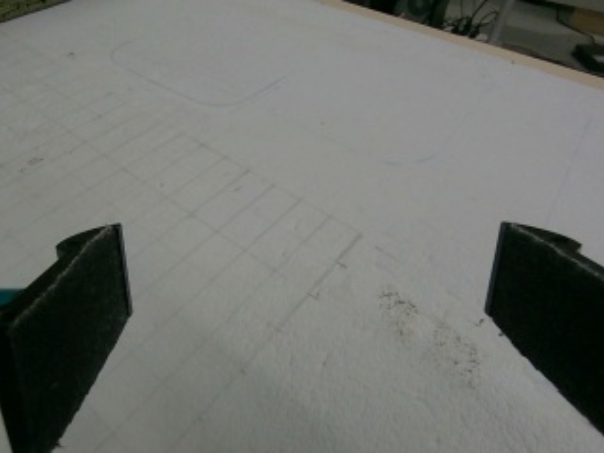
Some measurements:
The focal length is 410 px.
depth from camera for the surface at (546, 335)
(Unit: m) 0.084 metres
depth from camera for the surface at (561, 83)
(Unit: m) 0.351 metres
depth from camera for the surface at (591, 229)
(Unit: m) 0.238 metres
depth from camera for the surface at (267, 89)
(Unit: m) 0.312 metres
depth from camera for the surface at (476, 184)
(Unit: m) 0.256 metres
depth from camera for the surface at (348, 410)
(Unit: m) 0.158 metres
